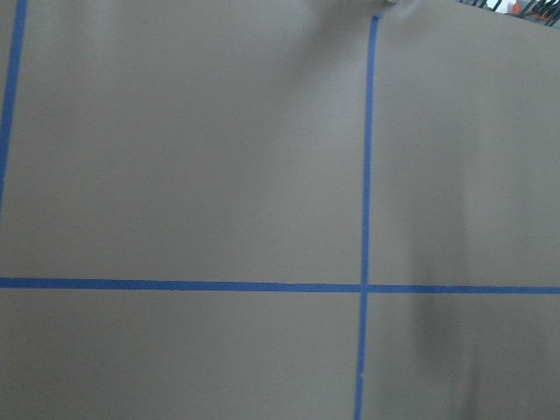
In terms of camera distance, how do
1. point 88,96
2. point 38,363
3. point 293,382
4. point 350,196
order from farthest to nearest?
point 350,196 > point 293,382 > point 88,96 > point 38,363

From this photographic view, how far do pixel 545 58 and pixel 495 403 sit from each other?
513mm

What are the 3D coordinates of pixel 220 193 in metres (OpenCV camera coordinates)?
(-0.068, -0.021, 0.455)

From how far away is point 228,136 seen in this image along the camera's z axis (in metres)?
0.463

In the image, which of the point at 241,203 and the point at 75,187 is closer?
the point at 75,187

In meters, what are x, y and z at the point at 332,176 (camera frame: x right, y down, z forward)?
(0.063, -0.044, 0.498)

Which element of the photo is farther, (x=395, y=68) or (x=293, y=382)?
(x=395, y=68)

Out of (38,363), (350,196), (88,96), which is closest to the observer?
(38,363)

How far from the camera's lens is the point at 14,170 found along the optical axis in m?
0.398

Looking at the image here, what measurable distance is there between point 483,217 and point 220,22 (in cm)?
42.7

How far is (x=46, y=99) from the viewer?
411 millimetres

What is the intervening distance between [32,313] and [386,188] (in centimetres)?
41.7

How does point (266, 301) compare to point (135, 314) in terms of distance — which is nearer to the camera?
point (135, 314)

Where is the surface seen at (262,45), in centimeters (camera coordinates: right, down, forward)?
(-2.2, -19.7, 48.2)

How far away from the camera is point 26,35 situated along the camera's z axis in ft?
1.341

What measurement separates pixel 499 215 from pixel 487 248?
0.169 ft

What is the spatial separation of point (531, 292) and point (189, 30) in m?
0.573

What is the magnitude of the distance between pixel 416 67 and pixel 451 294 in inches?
12.04

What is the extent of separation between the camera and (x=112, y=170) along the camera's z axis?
0.424 m

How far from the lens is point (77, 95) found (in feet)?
1.375

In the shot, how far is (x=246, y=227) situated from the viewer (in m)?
0.461

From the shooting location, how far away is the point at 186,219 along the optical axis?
1.453ft

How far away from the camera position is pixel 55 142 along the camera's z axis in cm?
41.0
